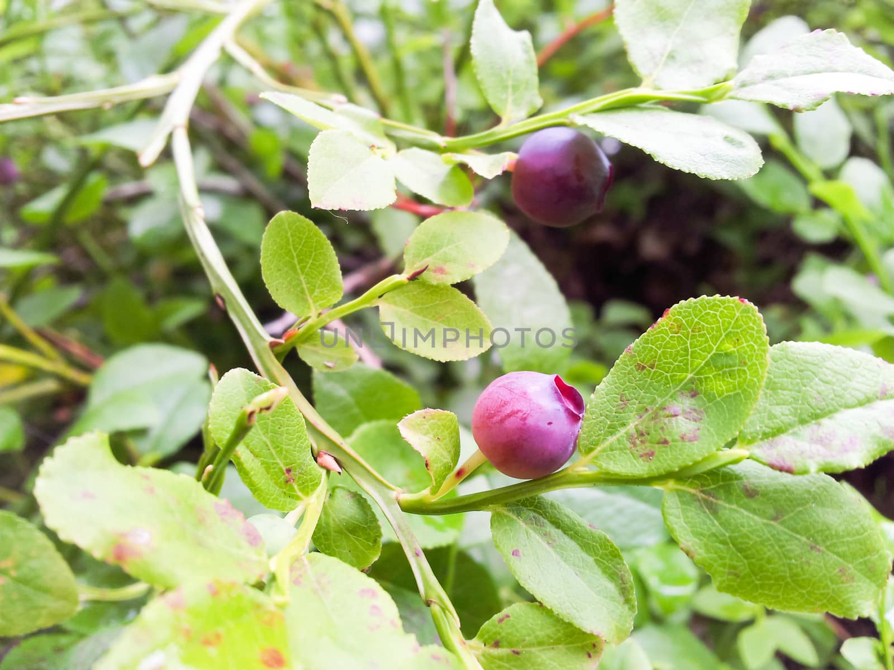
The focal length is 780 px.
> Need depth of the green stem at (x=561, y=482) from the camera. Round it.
Roughly 6 cm
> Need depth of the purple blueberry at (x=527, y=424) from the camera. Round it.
Roughly 6 cm
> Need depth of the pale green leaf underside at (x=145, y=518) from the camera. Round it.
Roughly 5 cm
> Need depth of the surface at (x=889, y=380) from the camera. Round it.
Roughly 6 cm
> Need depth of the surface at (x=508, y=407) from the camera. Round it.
Roughly 6 cm
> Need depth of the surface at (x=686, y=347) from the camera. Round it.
Roughly 6 cm
